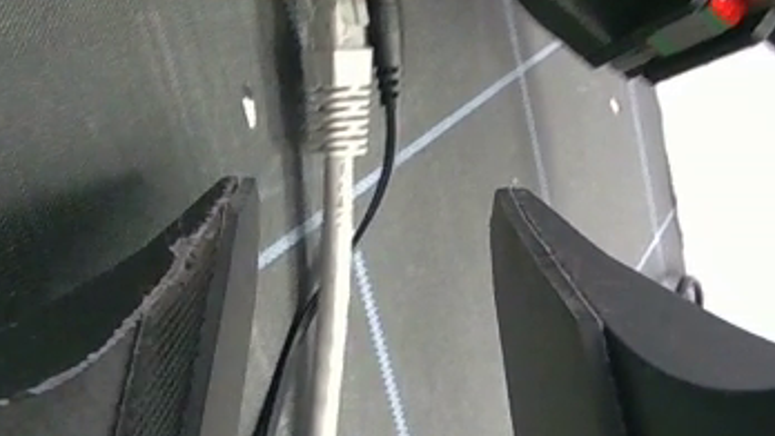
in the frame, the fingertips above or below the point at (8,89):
below
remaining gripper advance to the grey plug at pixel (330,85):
4 centimeters
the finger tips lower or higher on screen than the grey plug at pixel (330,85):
lower
